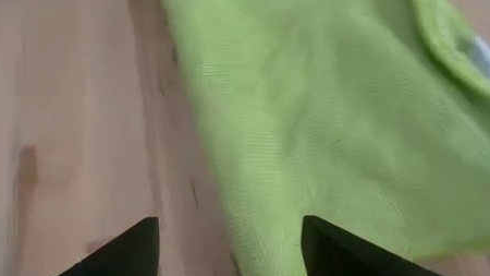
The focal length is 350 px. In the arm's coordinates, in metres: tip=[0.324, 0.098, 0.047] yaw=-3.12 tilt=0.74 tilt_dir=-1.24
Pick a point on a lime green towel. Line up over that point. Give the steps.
Lime green towel: at (370, 135)
Spot straight below the gripper: (259, 252)
Gap right in the image ≈ 0.054 m
Gap up in the image ≈ 0.052 m
Image right, in the arm's axes = (cos(yaw), sin(yaw)) = (cos(-3.12), sin(-3.12)) = (-1.000, -0.022)
Image up, in the arm's axes = (-sin(yaw), cos(yaw)) = (0.022, -1.000)
Move = gap right × image right + gap up × image up = 0.054 × (-1.000, -0.022) + 0.052 × (0.022, -1.000) = (-0.053, -0.053) m
New position = tip + move = (0.324, 0.098) + (-0.053, -0.053) = (0.271, 0.045) m
Distance to move = √((-0.053)² + (-0.053)²) = 0.075 m
Already lined up (within 0.02 m)? 0.075 ≥ 0.02, so no
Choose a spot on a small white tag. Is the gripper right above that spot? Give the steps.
Small white tag: at (484, 57)
Spot straight below the gripper: (259, 252)
Gap right in the image ≈ 0.107 m
Gap up in the image ≈ 0.086 m
Image right, in the arm's axes = (cos(yaw), sin(yaw)) = (cos(-3.12), sin(-3.12)) = (-1.000, -0.022)
Image up, in the arm's axes = (-sin(yaw), cos(yaw)) = (0.022, -1.000)
Move = gap right × image right + gap up × image up = 0.107 × (-1.000, -0.022) + 0.086 × (0.022, -1.000) = (-0.105, -0.088) m
New position = tip + move = (0.324, 0.098) + (-0.105, -0.088) = (0.219, 0.010) m
Distance to move = √((-0.105)² + (-0.088)²) = 0.137 m
Lined up (within 0.02 m)? 0.137 ≥ 0.02, so no
